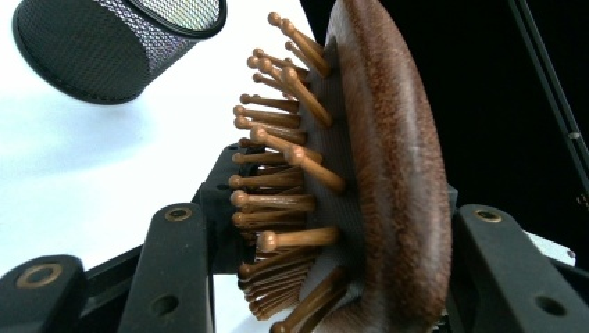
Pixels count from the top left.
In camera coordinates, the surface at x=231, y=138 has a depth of 30.6 centimetres.
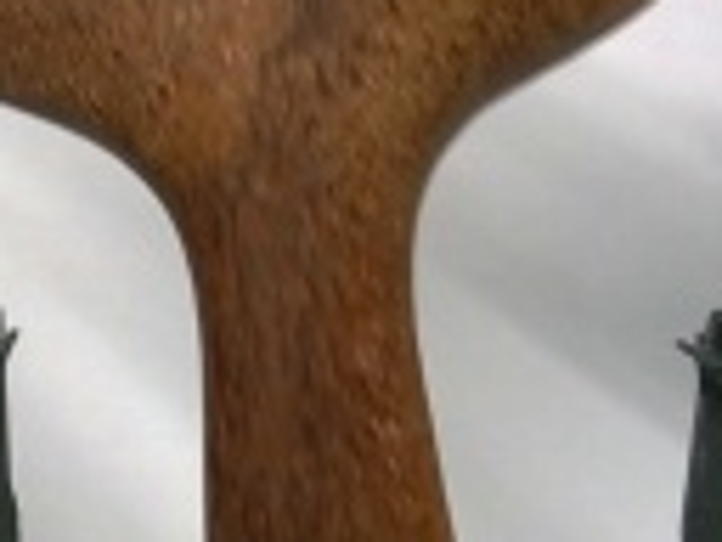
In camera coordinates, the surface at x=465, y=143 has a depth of 28.0 centimetres.
